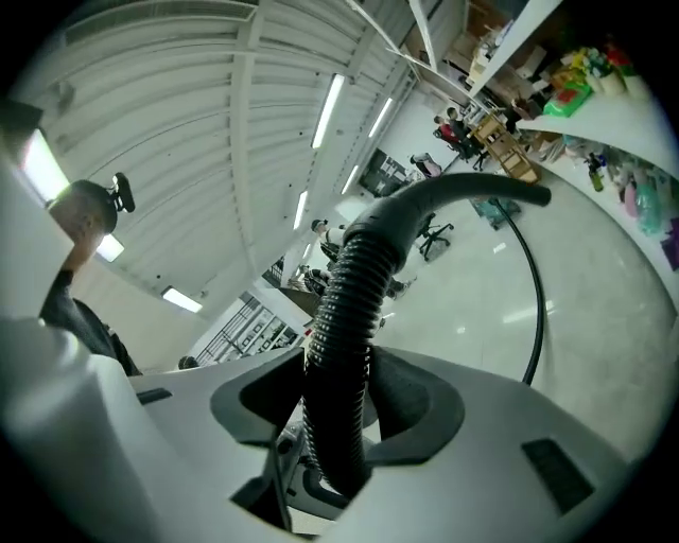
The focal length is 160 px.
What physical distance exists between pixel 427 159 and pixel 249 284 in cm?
548.9

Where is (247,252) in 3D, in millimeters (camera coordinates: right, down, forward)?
(-2139, -425, 3594)

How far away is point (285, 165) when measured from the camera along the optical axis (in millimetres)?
2689

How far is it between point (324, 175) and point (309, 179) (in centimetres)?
78.4

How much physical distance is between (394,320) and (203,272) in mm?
3365

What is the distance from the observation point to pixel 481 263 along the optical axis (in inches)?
46.62

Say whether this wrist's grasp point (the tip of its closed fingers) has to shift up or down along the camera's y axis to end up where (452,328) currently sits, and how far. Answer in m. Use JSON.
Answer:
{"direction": "down", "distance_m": 0.406}

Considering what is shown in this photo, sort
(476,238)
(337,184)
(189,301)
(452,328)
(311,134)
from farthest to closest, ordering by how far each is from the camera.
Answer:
(337,184) → (311,134) → (189,301) → (476,238) → (452,328)

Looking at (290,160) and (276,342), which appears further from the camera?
(276,342)

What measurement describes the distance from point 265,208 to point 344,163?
3.37 m

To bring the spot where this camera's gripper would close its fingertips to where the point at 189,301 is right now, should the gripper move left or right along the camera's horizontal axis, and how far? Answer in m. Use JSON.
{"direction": "left", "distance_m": 2.452}

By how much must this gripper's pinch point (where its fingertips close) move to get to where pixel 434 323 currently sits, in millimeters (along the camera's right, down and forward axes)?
(902, 436, 1190)

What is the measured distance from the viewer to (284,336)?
400.3 centimetres

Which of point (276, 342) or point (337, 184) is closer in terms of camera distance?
point (276, 342)

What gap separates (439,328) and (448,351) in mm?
268

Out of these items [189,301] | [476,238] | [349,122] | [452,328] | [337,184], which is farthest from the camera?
[337,184]

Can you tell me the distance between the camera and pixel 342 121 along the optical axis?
114.19 inches

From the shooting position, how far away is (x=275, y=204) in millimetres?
3304

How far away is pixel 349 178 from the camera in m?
5.07

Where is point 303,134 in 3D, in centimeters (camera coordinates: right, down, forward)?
(-59.0, -249.4, 239.2)

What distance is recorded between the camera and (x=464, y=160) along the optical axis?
334.1 cm

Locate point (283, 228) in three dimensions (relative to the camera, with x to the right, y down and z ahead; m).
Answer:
(-1.504, -1.204, 4.410)

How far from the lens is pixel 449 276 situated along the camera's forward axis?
1.53 m

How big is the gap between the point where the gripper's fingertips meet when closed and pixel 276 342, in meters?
4.44

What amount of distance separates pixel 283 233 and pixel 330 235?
3.11m

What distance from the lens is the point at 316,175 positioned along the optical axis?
360.8cm

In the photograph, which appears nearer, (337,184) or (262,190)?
(262,190)
